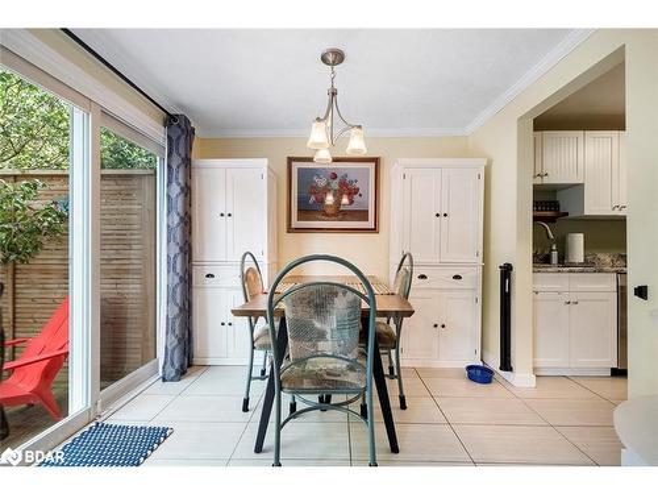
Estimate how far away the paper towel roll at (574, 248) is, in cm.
287.9
